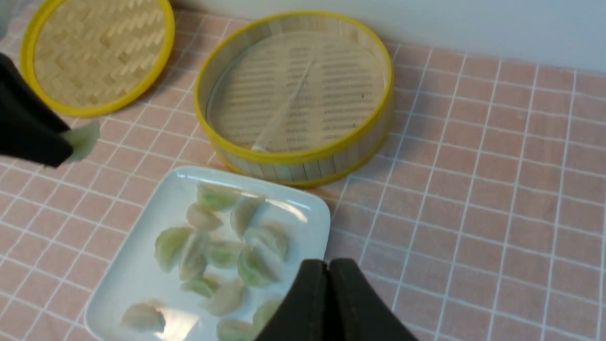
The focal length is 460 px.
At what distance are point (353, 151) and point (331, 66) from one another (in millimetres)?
163

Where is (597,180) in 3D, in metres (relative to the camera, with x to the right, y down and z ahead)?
(0.343, 0.012, 0.537)

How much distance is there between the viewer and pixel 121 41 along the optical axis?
0.762 meters

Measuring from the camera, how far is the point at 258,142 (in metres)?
0.591

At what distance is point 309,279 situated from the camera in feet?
0.333

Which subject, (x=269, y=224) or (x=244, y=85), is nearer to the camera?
(x=269, y=224)

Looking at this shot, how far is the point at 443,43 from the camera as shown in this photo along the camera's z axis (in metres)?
0.678

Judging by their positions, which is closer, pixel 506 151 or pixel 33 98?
pixel 33 98

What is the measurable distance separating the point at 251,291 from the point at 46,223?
1.035 feet

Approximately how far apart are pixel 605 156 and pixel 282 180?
1.283 ft

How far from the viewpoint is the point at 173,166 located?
0.648 m

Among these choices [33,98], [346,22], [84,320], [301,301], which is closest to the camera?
[301,301]

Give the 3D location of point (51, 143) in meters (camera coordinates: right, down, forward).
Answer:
(-0.192, -0.020, 0.360)

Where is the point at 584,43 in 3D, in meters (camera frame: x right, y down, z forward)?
(0.364, -0.165, 0.596)

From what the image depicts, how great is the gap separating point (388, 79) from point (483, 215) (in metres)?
0.200

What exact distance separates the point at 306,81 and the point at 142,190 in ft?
0.887

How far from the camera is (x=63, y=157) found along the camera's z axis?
1.221 ft

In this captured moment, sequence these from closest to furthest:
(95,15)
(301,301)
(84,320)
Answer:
(301,301), (84,320), (95,15)

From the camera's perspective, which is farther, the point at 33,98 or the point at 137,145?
the point at 137,145

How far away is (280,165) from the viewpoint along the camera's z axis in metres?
0.551

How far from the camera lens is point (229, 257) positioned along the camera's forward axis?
53.0cm

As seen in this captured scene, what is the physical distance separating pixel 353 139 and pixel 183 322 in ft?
0.919

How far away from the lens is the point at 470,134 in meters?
0.601
